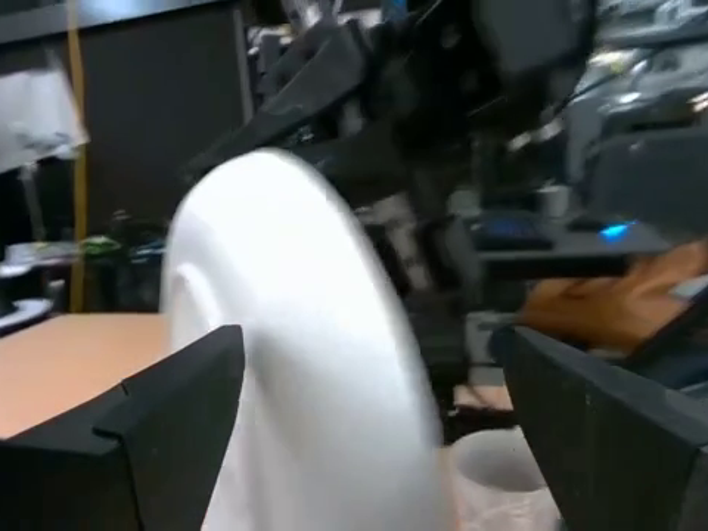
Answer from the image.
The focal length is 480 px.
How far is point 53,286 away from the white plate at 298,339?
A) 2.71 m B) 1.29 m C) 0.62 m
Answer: A)
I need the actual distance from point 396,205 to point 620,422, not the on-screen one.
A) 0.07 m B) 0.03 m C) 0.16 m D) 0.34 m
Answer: C)
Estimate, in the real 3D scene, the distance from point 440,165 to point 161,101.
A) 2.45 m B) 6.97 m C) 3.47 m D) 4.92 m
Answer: C)
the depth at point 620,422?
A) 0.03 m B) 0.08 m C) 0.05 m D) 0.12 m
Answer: B)
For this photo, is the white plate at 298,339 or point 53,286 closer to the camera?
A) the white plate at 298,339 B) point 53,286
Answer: A)
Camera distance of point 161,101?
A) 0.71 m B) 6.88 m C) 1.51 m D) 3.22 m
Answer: D)
